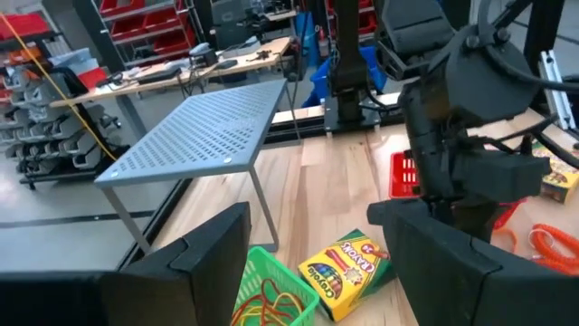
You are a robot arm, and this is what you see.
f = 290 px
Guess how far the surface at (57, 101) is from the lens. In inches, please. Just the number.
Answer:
85.0
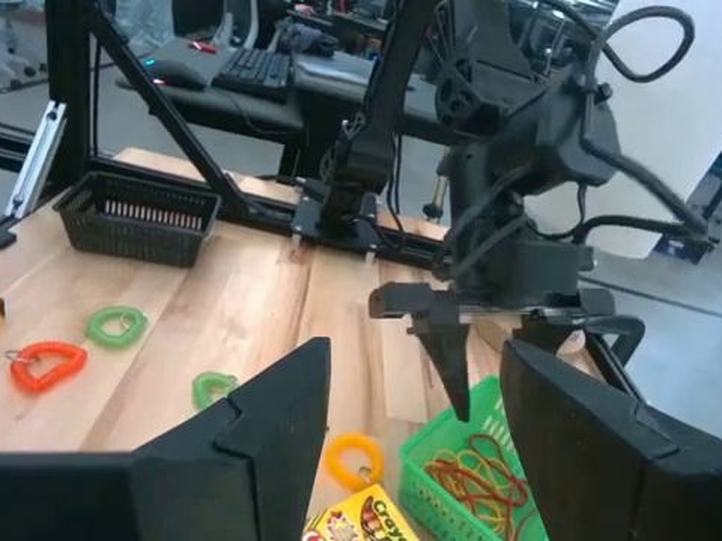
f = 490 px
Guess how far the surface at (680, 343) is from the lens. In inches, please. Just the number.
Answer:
102.5
